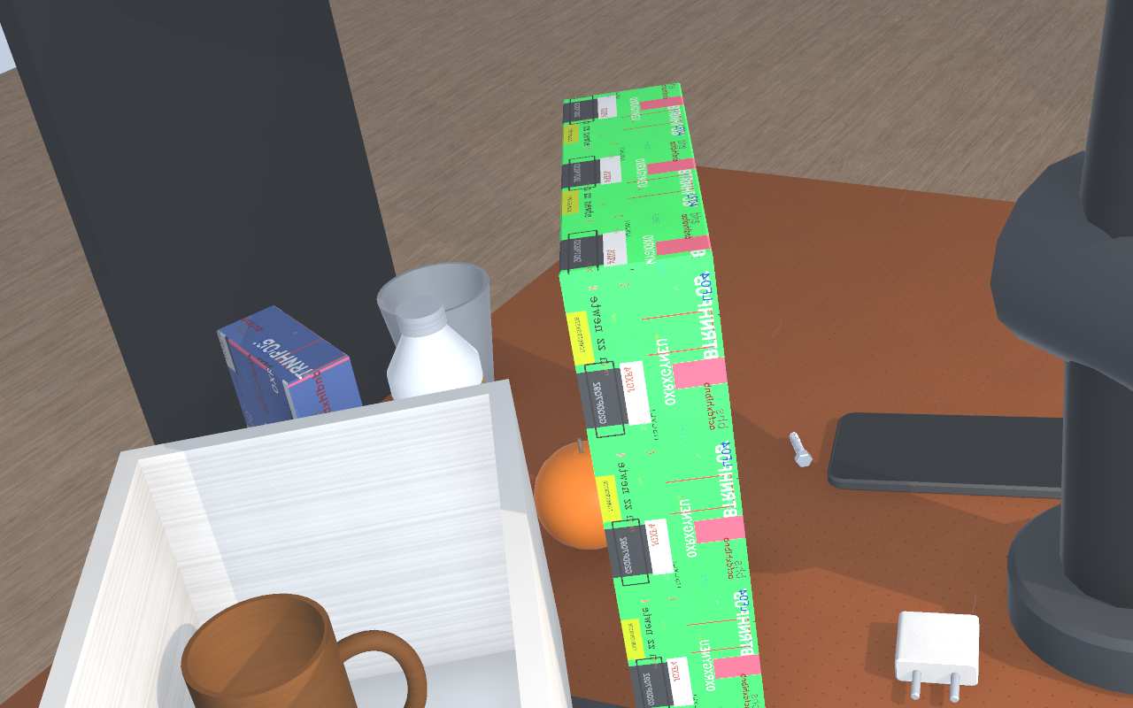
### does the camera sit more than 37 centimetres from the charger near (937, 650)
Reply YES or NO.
YES

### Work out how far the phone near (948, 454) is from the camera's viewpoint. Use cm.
87.2 centimetres

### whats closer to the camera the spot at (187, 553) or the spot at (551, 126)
the spot at (187, 553)

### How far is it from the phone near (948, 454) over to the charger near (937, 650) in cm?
18.4 centimetres

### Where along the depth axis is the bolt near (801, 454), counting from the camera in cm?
89.4 centimetres

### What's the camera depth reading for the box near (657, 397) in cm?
56.0 centimetres

